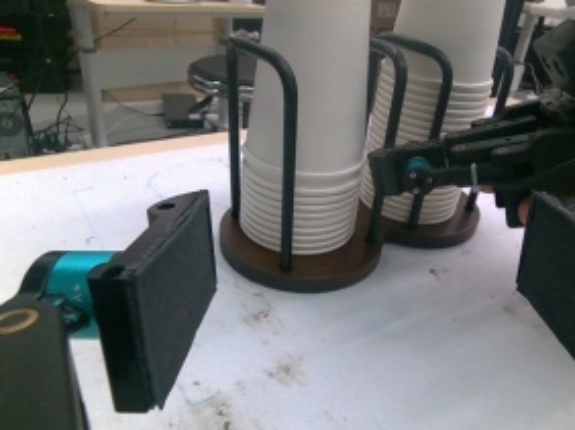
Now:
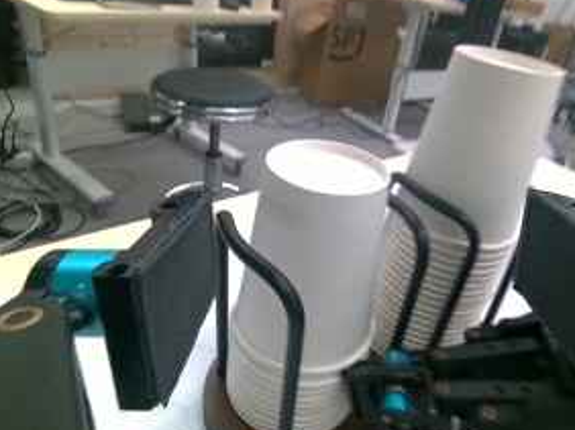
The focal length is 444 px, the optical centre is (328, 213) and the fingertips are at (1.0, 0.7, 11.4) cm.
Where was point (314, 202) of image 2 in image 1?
[309, 7]
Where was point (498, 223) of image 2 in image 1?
[471, 61]
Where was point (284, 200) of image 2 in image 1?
[284, 8]
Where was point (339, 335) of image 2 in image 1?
[337, 134]
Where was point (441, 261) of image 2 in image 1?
[420, 101]
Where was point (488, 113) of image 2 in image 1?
out of view
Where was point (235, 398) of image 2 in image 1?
[246, 223]
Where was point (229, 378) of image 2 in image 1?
[242, 211]
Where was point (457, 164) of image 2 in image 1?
[433, 5]
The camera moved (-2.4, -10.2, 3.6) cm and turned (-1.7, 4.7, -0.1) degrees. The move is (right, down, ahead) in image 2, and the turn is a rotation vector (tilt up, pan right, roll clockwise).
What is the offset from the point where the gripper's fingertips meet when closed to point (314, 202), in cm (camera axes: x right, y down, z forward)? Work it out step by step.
Same point in image 1: (309, 7)
Lens distortion: small
Corrected for the turn = (309, 7) rotated by (1.7, -4.7, 0.1) degrees = (272, -11)
Shift in y = -11 − 202 = -213 px
Pixels from centre = -11 − 213 = -224 px
Depth = (focal length × move down − pixels from centre × move ahead) ÷ shift = (444 × (-10.2) − (-224) × 3.6) ÷ (-213) = (-4528.8 − (-806.4)) ÷ (-213) = -3722.4 ÷ (-213) = 17.5 cm
Right of the camera = (x − centre x) × depth ÷ focal length = (314 − 328) × 17.5 ÷ 444 = -0.6 cm
Down from the camera = (y − centre y) × depth ÷ focal length = (202 − 213) × 17.5 ÷ 444 = -0.4 cm
Offset = (right, down, depth) − fingertips = (-0.6, -0.4, 17.5) − (1.0, 0.7, 11.4) = (-1.6, -1.1, 6.1) cm
Would the fingertips close on that exact spot? no
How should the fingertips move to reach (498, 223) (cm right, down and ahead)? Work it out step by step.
Same point in image 1: (471, 61)
Lens distortion: small
Corrected for the turn = (471, 61) rotated by (1.7, -4.7, 0.1) degrees = (433, 50)
Shift in y = 50 − 223 = -173 px
Pixels from centre = 50 − 213 = -163 px
Depth = (focal length × move down − pixels from centre × move ahead) ÷ shift = (444 × (-10.2) − (-163) × 3.6) ÷ (-173) = (-4528.8 − (-586.8)) ÷ (-173) = -3942 ÷ (-173) = 22.8 cm
Right of the camera = (x − centre x) × depth ÷ focal length = (498 − 328) × 22.8 ÷ 444 = 8.7 cm
Down from the camera = (y − centre y) × depth ÷ focal length = (223 − 213) × 22.8 ÷ 444 = 0.5 cm
Offset = (right, down, depth) − fingertips = (8.7, 0.5, 22.8) − (1.0, 0.7, 11.4) = (7.7, -0.2, 11.4) cm
Would the fingertips close on that exact spot? no
